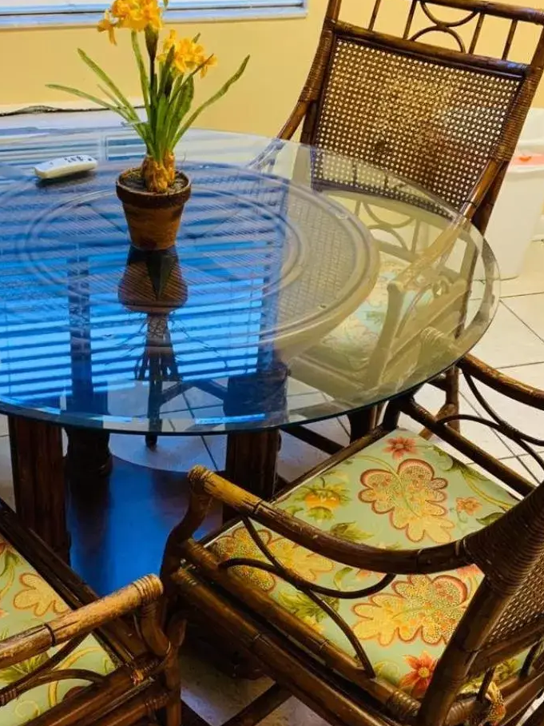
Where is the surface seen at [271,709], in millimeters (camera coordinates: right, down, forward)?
(-2, 565, 1538)

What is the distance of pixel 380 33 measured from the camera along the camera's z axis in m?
2.22

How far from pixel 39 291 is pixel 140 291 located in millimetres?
160

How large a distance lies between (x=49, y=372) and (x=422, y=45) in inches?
50.9

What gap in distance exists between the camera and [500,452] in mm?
2358

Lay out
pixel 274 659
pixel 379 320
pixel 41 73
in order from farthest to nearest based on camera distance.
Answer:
1. pixel 41 73
2. pixel 379 320
3. pixel 274 659

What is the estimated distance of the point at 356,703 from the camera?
1228 millimetres

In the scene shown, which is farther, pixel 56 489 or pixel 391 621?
pixel 56 489

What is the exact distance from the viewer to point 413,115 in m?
2.21

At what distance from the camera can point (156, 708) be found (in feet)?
4.15

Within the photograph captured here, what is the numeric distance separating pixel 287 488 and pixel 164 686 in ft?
1.25

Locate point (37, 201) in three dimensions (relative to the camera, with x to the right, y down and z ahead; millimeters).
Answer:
(-445, -306, 1778)

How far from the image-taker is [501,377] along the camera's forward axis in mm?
1555

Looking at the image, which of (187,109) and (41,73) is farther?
(41,73)

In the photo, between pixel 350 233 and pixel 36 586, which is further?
pixel 350 233

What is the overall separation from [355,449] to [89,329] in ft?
1.64

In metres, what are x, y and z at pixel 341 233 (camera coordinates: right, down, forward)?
(0.13, -0.24, 1.76)

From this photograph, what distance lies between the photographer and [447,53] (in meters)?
2.14

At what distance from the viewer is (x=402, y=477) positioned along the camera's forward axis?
1.54 meters

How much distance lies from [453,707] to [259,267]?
767mm

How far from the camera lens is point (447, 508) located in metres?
1.49

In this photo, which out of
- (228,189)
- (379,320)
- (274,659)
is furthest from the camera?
(228,189)

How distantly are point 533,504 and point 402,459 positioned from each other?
67 centimetres
